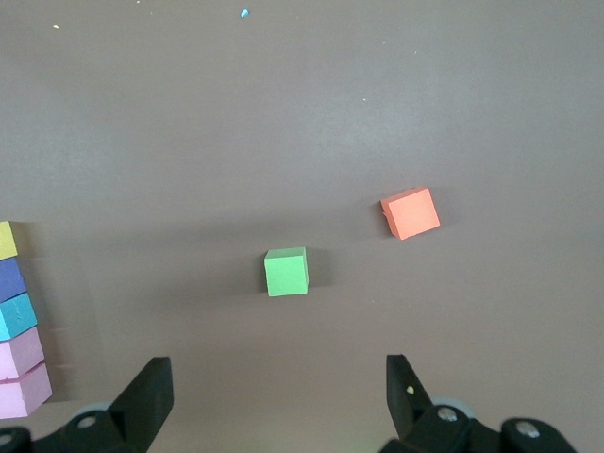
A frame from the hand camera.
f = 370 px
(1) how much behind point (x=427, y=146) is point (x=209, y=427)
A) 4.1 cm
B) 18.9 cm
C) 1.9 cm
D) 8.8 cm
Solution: D
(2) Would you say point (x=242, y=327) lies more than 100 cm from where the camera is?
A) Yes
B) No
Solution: B
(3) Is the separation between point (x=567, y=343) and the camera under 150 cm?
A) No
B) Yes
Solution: B
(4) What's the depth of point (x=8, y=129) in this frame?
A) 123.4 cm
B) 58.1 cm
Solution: B
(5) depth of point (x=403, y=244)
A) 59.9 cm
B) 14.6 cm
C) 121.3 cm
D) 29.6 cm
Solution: A
